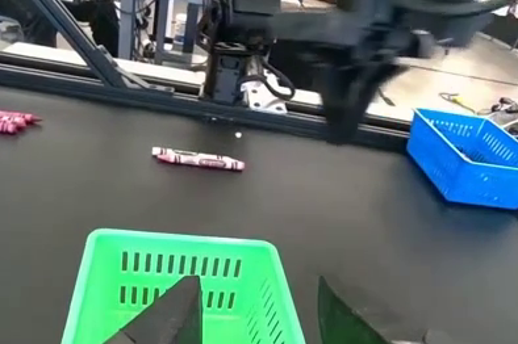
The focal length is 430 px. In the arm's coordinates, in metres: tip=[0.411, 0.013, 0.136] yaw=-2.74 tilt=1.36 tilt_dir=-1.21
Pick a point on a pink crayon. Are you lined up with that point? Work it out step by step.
Pink crayon: pixel (175, 156)
Where the gripper would land if lowered vertically: below the image
Offset right in the image ≈ -0.039 m
Offset up in the image ≈ 0.335 m
Image right, in the arm's axes = (cos(yaw), sin(yaw)) = (cos(-2.74), sin(-2.74)) = (-0.920, -0.391)
Image up, in the arm's axes = (-sin(yaw), cos(yaw)) = (0.391, -0.920)
Move = offset right · image right + offset up · image up = -0.039 · (-0.920, -0.391) + 0.335 · (0.391, -0.920) = (0.167, -0.293) m
New position = tip + move = (0.411, 0.013) + (0.167, -0.293) = (0.578, -0.280) m
Distance to move = √(0.167² + (-0.293)²) = 0.337 m
Lined up (within 0.02 m)? 0.337 ≥ 0.02, so no
